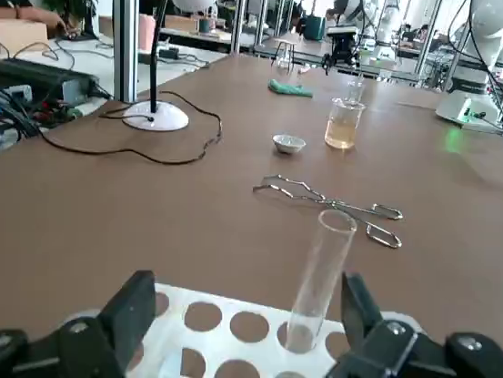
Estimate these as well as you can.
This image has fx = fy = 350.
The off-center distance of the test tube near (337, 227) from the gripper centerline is 4 cm to the right.
